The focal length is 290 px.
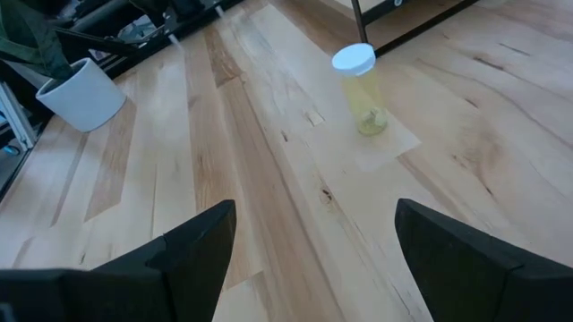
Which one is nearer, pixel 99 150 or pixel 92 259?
pixel 92 259

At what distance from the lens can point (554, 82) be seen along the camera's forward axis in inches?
7.24

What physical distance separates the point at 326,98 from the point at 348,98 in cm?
6.9

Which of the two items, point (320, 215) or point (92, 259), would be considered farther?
point (92, 259)

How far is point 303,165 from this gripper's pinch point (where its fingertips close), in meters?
0.119

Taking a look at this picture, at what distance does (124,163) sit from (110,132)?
11.0 cm

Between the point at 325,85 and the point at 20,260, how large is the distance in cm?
36.5

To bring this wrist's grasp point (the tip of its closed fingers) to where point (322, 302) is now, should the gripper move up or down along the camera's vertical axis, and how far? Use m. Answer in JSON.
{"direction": "down", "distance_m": 0.058}

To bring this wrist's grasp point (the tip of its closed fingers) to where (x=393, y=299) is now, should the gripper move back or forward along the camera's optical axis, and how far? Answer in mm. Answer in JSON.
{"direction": "forward", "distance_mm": 35}

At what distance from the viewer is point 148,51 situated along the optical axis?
1.924ft

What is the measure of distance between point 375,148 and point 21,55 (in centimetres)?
45.4

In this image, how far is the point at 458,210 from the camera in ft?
0.519

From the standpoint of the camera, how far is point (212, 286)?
0.276 ft

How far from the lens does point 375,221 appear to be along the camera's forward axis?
17.4cm

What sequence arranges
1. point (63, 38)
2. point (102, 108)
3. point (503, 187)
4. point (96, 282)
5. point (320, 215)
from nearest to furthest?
1. point (96, 282)
2. point (503, 187)
3. point (320, 215)
4. point (102, 108)
5. point (63, 38)

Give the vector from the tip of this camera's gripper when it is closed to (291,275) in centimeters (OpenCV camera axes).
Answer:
(-0.8, 5.0, 6.5)

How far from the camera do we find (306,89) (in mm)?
291

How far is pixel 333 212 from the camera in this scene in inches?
7.46

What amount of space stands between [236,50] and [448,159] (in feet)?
1.131

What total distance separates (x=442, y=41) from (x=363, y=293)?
0.224 metres

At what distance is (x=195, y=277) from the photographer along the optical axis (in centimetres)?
7.2

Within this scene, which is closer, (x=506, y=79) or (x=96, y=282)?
(x=96, y=282)

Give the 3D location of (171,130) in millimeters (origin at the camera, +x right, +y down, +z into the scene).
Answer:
(-141, -37, 353)

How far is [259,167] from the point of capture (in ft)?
0.808

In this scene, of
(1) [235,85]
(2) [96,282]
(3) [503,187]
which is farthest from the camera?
(1) [235,85]

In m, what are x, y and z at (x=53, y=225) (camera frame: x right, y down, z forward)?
(-0.262, 0.073, 0.321)

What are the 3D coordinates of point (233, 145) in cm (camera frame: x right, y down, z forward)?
(-5.2, -1.5, 28.1)
